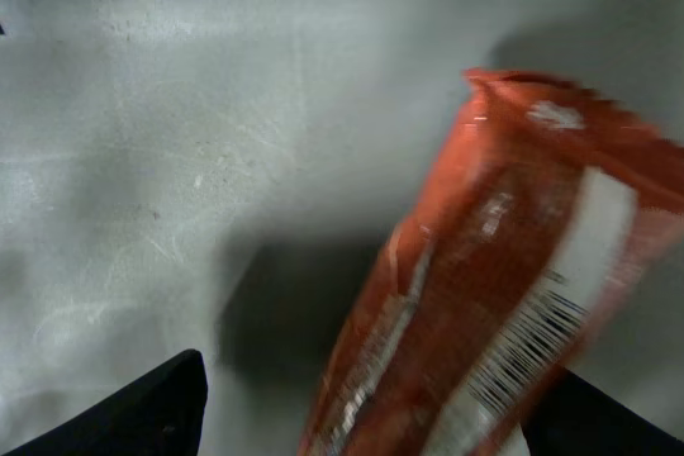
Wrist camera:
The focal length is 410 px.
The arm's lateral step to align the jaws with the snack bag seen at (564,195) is 3.8 cm to the right.
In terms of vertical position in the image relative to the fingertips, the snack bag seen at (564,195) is further up.
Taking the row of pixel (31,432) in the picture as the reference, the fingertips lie above it.
